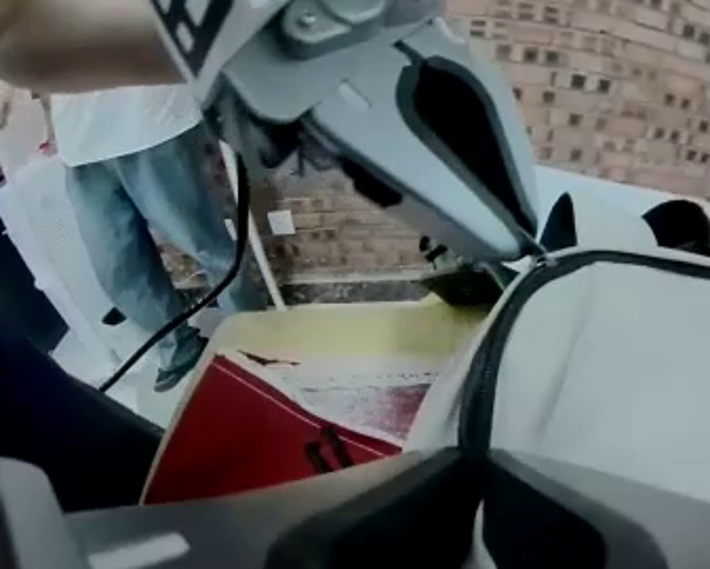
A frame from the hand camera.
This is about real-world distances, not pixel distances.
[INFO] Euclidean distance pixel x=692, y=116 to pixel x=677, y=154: 15.4 cm.
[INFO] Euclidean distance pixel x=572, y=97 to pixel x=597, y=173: 29.4 cm.
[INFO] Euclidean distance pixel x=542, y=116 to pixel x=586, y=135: 17.3 cm.
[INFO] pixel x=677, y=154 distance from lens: 70.1 cm.
